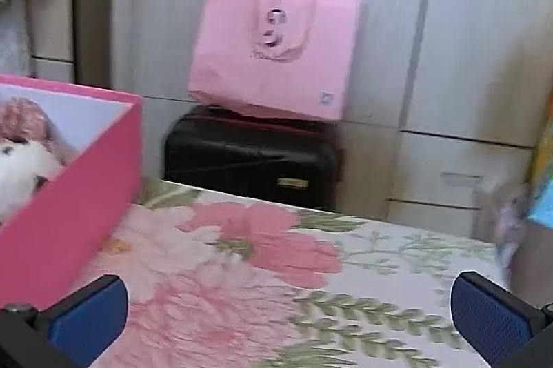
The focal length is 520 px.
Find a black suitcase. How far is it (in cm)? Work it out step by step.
Pixel: (285, 161)
Edge pixels: (164, 144), (341, 169)
Apparent size = sqrt((341 - 164)^2 + (169 - 144)^2) = 179 px
Real size ≈ 35.0 cm
Depth = focal length * real size / apparent size = 520 * 35.0 / 179 = 101.7 cm
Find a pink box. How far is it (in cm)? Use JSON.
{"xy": [36, 254], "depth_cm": 33.9}
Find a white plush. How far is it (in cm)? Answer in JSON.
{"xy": [17, 167], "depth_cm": 35.5}
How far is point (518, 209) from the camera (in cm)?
113.1
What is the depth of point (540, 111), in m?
1.107
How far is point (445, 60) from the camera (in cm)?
108.1
